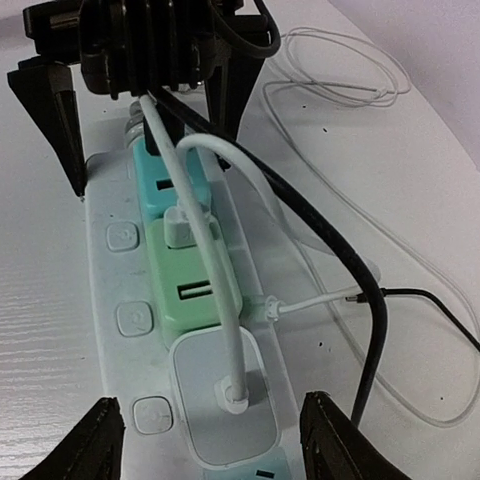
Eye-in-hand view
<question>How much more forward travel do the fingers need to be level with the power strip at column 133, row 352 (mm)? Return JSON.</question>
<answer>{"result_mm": 41}</answer>
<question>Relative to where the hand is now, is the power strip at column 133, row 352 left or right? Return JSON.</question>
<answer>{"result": "left"}</answer>
